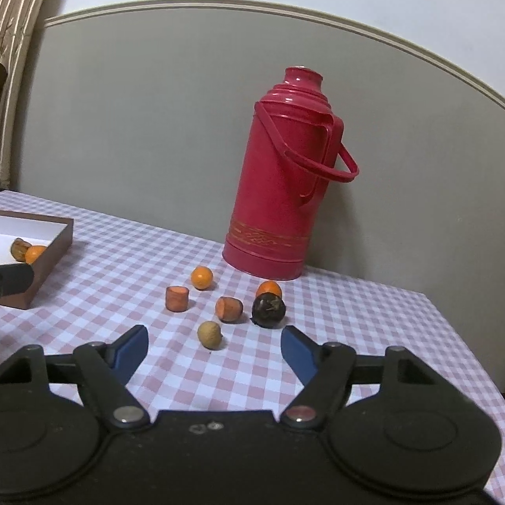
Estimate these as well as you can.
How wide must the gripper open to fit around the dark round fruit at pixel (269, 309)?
roughly 4.1 cm
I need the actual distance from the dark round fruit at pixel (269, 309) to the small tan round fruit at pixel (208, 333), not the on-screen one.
roughly 9.1 cm
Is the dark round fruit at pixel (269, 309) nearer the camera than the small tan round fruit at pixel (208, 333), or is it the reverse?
the small tan round fruit
